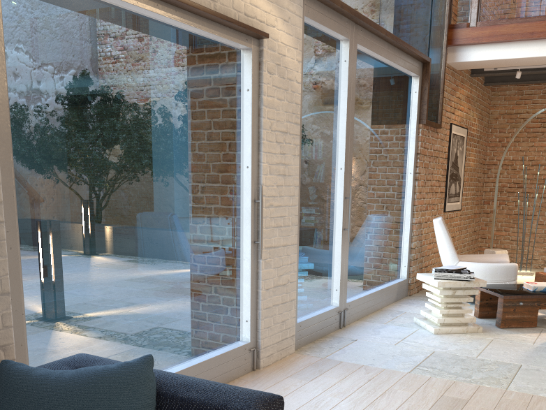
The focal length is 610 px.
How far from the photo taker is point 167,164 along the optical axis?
3.61 m

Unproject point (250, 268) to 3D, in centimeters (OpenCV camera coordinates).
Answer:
(-16, 45, 429)

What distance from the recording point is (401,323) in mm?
5958

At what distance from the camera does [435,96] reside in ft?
25.1

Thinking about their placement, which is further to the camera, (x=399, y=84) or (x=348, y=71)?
(x=399, y=84)

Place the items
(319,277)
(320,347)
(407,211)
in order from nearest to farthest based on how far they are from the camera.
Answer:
(320,347), (319,277), (407,211)

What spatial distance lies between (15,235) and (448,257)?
533 cm

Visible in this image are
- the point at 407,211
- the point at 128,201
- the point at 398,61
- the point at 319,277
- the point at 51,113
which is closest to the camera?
the point at 51,113

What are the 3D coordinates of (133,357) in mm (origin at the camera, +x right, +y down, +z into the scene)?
(-787, 854, 3367)

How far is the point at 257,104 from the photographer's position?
169 inches

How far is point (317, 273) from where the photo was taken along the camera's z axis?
5.34 metres

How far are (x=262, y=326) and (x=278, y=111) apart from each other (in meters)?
1.53

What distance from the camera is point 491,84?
988cm

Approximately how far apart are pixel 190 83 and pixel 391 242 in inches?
151

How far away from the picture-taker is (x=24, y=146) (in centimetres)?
279

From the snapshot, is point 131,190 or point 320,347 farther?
point 320,347

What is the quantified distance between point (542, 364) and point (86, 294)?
3512mm

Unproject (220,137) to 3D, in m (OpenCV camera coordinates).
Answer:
(-0.33, -0.42, 4.05)

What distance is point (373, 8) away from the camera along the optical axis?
24.4 feet

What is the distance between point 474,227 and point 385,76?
4.65 meters

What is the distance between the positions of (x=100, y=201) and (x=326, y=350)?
8.20 feet

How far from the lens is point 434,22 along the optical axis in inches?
292

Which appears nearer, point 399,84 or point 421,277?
point 421,277
